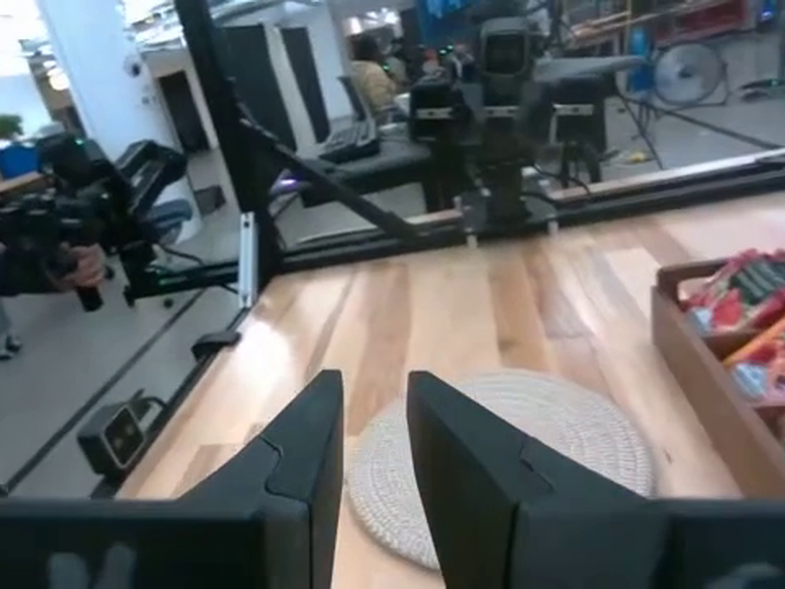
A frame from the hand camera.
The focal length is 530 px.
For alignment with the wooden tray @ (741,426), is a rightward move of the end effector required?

Yes.

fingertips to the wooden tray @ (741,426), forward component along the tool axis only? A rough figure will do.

It's 15 cm.

